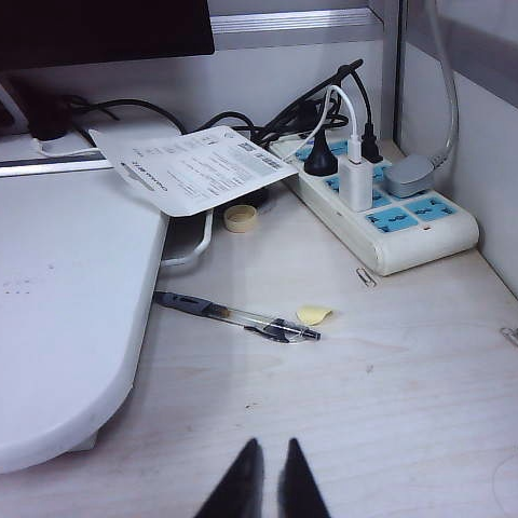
### How far does the pen at <233, 315> sit from the gripper fingertips?
(A) 10.7 in
(B) 5.5 in
A

### Please estimate the fingertips' distance from the power strip at <384, 210>.
(A) 13.2 in
(B) 6.2 in
(C) 2.9 in
A

